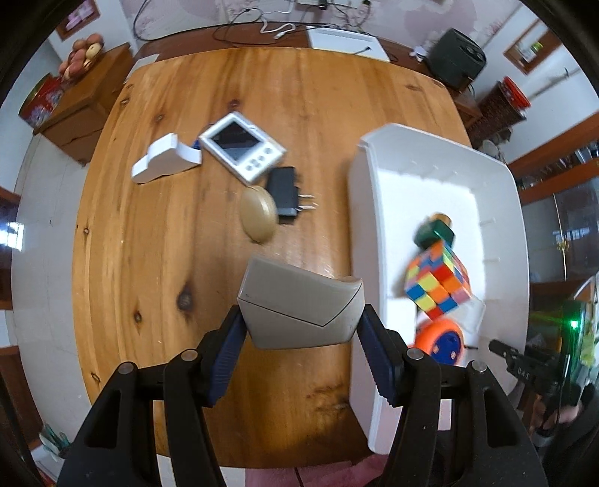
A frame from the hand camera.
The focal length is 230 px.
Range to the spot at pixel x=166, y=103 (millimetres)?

252 millimetres.

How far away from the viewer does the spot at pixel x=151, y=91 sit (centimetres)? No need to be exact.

It's about 25 centimetres away.

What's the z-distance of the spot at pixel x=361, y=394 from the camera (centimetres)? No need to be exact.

The spot at pixel x=361, y=394 sits about 18 centimetres away.

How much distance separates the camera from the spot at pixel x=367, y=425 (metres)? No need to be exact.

Maybe 0.15 metres.

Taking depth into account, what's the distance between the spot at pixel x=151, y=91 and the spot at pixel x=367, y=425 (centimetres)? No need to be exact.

~53 centimetres

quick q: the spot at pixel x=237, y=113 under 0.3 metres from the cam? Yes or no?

Yes.

